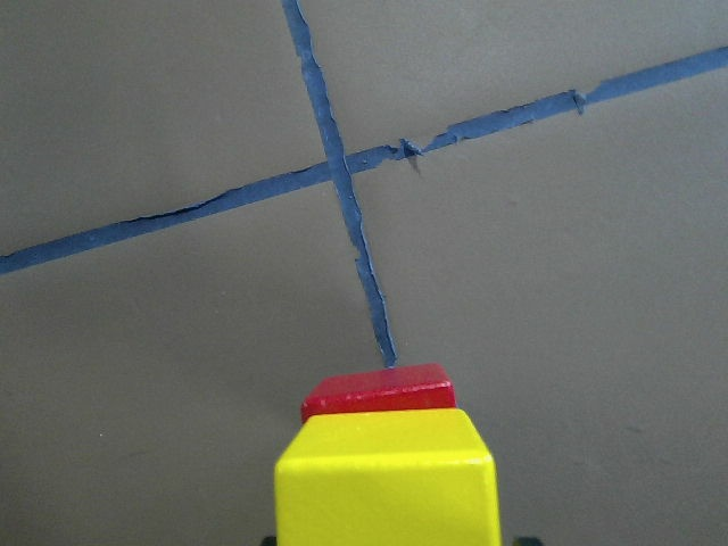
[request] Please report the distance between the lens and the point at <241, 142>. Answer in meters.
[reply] around 0.277 m
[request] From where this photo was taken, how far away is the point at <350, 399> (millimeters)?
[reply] around 170 mm
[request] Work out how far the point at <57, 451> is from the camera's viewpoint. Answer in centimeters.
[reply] around 27.7 cm
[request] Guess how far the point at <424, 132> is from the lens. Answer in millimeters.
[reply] around 272 mm
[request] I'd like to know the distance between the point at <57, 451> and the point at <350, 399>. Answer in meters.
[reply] around 0.196 m
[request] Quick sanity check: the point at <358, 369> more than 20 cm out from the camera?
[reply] yes
